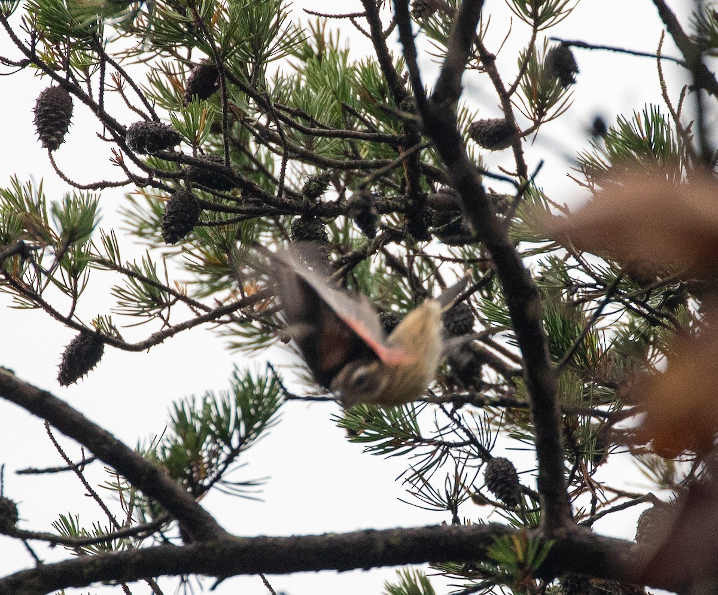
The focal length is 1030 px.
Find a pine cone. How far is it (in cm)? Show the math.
Pixel: (53, 116)
Opposite edges: (49, 150), (55, 87)
Apparent size = sqrt((55 - 49)^2 + (150 - 87)^2) = 63 px
Real size: about 5.4 cm
Depth = focal length * real size / apparent size = 1030 * 5.4 / 63 = 88.3 cm
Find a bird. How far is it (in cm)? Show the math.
Pixel: (359, 335)
Opposite edges: (270, 276), (434, 375)
Apparent size = sqrt((434 - 270)^2 + (375 - 276)^2) = 192 px
Real size: about 13.4 cm
Depth = focal length * real size / apparent size = 1030 * 13.4 / 192 = 71.9 cm
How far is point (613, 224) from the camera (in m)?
0.49
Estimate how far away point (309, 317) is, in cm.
70.8
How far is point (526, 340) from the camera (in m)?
0.66
